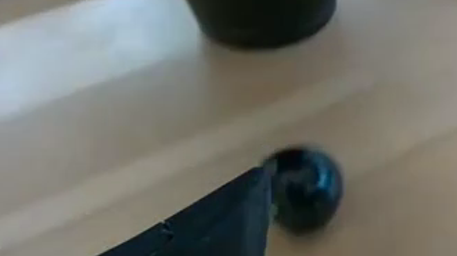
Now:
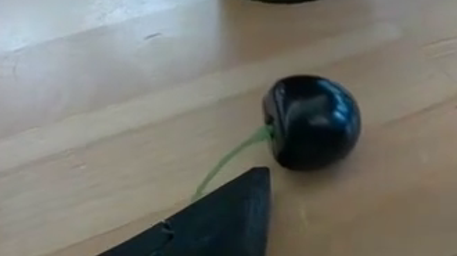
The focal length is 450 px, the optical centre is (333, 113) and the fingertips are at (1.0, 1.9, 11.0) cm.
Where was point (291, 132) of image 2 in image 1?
[279, 200]
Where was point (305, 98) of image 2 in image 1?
[294, 171]
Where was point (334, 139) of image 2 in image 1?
[320, 205]
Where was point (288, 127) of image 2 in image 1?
[276, 196]
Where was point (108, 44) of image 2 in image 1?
[104, 104]
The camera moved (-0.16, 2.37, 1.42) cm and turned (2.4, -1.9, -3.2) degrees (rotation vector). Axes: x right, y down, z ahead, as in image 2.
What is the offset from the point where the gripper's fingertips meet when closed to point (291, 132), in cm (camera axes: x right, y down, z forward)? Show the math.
Same point in image 1: (279, 200)
Lens distortion: small
With the camera's turn undone = (279, 200) rotated by (-2.4, 1.9, 3.2) degrees = (288, 217)
Parallax in y = 217 - 132 = 85 px
Pixels from centre = 217 - 113 = 104 px
Depth = (focal length * move down - pixels from centre * move ahead) / parallax = (450 * 2.37 - 104 * 1.42) / 85 = (1066.5 - 147.68) / 85 = 918.82 / 85 = 10.8 cm
Right of the camera = (x - centre x) * depth / focal length = (291 - 333) * 10.8 / 450 = -1.0 cm
Down from the camera = (y - centre y) * depth / focal length = (132 - 113) * 10.8 / 450 = 0.5 cm
From the fingertips = (right, down, depth) - fingertips = (-1.0, 0.5, 10.8) - (1.0, 1.9, 11.0) = (-2.0, -1.4, -0.2) cm
If I closed now, would that point be between the fingertips? maybe
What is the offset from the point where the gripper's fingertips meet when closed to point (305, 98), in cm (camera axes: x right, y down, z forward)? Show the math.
Same point in image 1: (294, 171)
Lens distortion: small
With the camera's turn undone = (294, 171) rotated by (-2.4, 1.9, 3.2) degrees = (305, 188)
Parallax in y = 188 - 98 = 90 px
Pixels from centre = 188 - 113 = 75 px
Depth = (focal length * move down - pixels from centre * move ahead) / parallax = (450 * 2.37 - 75 * 1.42) / 90 = (1066.5 - 106.5) / 90 = 960 / 90 = 10.7 cm
Right of the camera = (x - centre x) * depth / focal length = (305 - 333) * 10.7 / 450 = -0.7 cm
Down from the camera = (y - centre y) * depth / focal length = (98 - 113) * 10.7 / 450 = -0.4 cm
From the fingertips = (right, down, depth) - fingertips = (-0.7, -0.4, 10.7) - (1.0, 1.9, 11.0) = (-1.7, -2.3, -0.3) cm
If I closed now, would that point be between the fingertips? no
